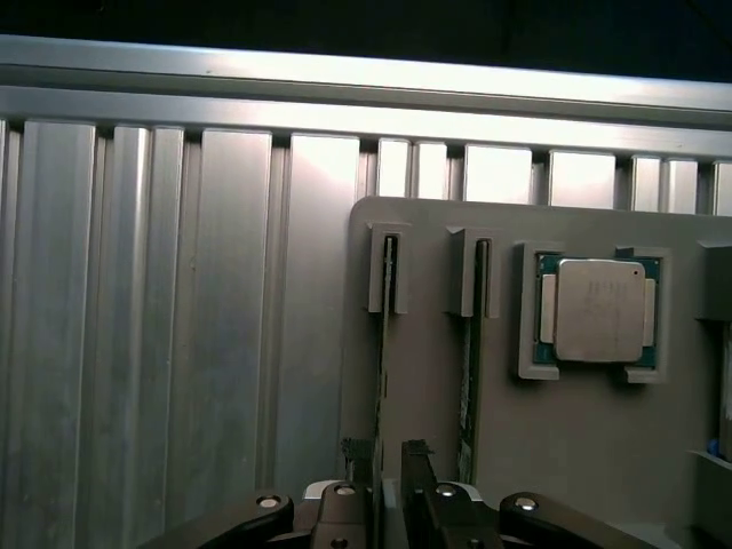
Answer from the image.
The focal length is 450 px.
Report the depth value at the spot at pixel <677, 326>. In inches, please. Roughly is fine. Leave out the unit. 8
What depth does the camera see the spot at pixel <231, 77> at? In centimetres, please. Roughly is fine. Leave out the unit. 20
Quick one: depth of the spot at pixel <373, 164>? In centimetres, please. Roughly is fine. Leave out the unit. 20
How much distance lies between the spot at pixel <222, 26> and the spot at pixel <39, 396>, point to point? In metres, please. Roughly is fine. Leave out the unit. 1.05
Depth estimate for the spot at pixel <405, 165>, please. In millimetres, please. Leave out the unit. 204
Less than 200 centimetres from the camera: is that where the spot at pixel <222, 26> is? Yes
